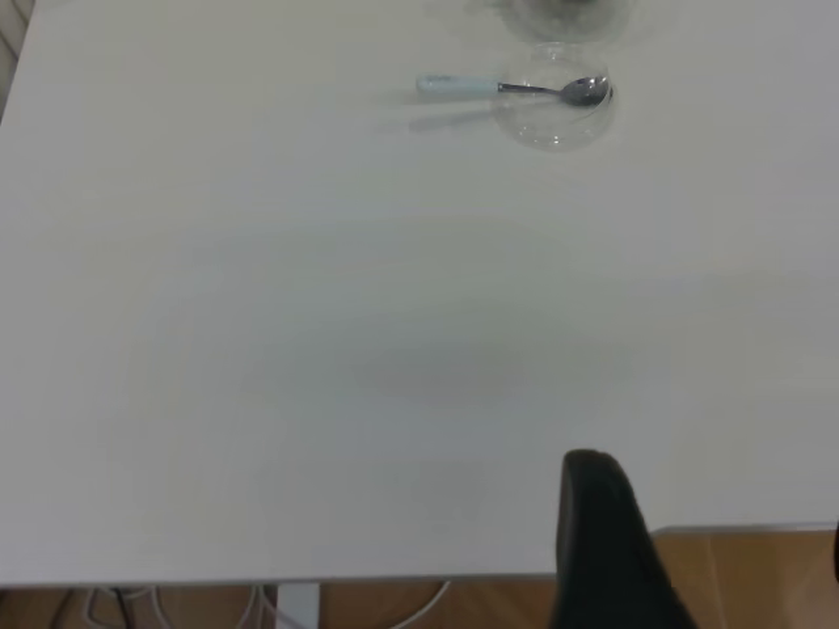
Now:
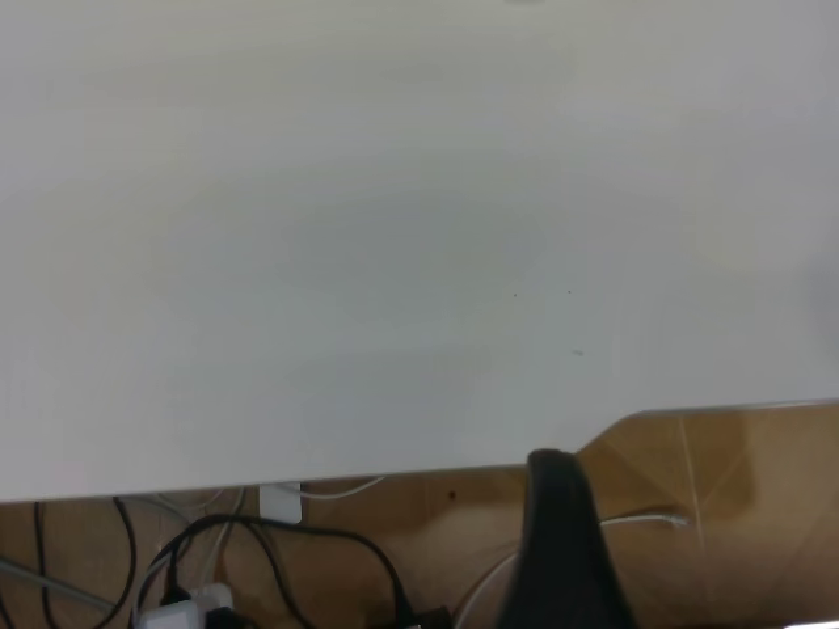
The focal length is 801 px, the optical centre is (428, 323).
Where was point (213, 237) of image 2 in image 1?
[264, 342]
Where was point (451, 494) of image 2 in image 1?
out of view
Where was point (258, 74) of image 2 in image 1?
[317, 202]
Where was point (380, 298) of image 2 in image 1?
[416, 403]
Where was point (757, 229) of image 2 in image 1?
[778, 356]
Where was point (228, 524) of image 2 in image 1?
out of view
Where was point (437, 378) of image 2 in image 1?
[467, 482]
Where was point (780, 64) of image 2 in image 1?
[795, 209]
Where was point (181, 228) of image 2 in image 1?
[236, 333]
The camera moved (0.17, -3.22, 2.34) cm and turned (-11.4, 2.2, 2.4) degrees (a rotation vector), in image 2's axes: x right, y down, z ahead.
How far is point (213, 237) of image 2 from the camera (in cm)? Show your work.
Match in image 1: (264, 342)
Lens distortion: small
With the camera's turn undone = (264, 342) rotated by (11.4, -2.2, -2.4) degrees = (227, 188)
Disparity in y = 188 − 237 = -49 px
Pixels from centre = 188 − 323 = -135 px
Depth = (focal length × move down − pixels from centre × move ahead) / disparity = (801 × (-3.22) − (-135) × 2.34) / (-49) = (-2579.22 − (-315.9)) / (-49) = -2263.32 / (-49) = 46.2 cm
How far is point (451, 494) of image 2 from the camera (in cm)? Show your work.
Match in image 1: out of view, so can't triangulate
Depth by eye ≈ 139.7 cm
